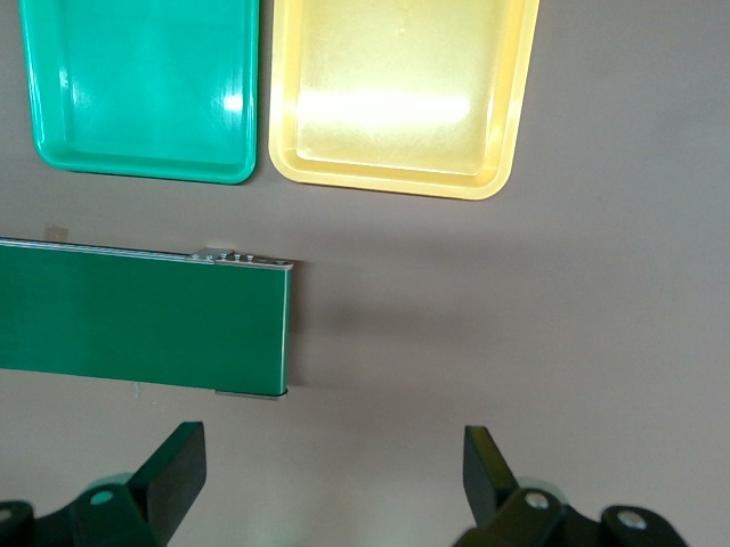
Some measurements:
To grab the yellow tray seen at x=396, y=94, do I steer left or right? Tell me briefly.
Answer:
Pretty sure it's right.
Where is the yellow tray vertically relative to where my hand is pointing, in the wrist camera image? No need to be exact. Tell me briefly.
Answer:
You need 22 centimetres up.
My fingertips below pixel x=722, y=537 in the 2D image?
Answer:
No.
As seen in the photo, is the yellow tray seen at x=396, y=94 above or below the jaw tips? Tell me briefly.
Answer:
In the photo, the yellow tray seen at x=396, y=94 is above the jaw tips.
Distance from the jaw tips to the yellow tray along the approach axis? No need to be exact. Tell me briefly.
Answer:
35 centimetres forward.
